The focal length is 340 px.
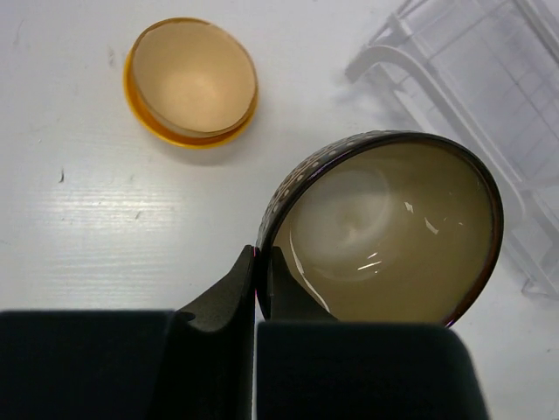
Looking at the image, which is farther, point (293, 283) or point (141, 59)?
point (141, 59)

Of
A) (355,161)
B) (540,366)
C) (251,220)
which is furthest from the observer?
(540,366)

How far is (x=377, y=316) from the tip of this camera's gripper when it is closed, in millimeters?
77

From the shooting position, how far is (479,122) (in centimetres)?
47.9

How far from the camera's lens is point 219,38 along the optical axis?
1.061 feet

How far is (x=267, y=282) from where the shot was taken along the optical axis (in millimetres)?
101

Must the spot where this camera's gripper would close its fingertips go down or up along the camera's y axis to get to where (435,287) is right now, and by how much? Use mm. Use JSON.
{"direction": "down", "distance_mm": 21}

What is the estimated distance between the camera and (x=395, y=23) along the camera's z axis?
0.333 metres

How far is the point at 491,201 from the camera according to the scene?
0.482 ft

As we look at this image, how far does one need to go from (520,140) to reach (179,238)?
498 mm

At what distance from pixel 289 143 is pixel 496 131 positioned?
31.5 cm

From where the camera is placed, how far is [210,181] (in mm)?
369

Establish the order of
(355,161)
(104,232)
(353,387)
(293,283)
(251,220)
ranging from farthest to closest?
(251,220) → (104,232) → (355,161) → (293,283) → (353,387)

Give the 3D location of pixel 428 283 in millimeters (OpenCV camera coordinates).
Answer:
(79, 37, 178)

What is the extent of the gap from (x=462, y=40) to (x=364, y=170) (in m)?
0.443

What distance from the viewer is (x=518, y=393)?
0.451m

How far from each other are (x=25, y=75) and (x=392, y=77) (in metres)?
0.390

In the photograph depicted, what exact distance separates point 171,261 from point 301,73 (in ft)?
0.871

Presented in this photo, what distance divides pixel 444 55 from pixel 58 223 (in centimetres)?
51.9

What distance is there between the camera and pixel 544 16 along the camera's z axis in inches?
20.70

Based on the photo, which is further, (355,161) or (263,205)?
(263,205)

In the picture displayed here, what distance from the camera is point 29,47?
334mm

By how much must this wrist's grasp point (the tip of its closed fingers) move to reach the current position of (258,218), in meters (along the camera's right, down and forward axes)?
(-0.015, -0.011, 0.230)

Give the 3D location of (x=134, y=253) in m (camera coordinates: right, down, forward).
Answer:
(-0.143, 0.041, 0.341)

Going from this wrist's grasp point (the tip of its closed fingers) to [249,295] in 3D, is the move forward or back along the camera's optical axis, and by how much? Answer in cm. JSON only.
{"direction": "back", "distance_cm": 5.5}

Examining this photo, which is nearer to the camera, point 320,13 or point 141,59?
point 141,59

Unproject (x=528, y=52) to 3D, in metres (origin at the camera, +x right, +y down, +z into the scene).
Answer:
(0.385, -0.244, 0.519)
